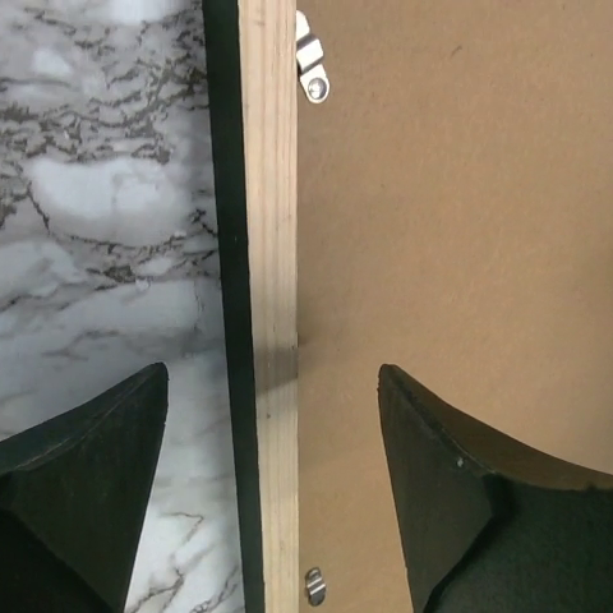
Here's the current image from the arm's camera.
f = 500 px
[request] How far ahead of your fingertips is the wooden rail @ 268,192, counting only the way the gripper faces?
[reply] ~3 cm
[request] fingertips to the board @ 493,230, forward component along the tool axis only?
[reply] ~7 cm
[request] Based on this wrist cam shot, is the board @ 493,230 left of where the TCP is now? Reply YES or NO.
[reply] NO
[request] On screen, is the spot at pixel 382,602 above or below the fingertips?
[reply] below
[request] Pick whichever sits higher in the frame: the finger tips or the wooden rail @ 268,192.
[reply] the wooden rail @ 268,192
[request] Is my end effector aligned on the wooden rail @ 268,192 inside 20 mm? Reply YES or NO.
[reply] NO
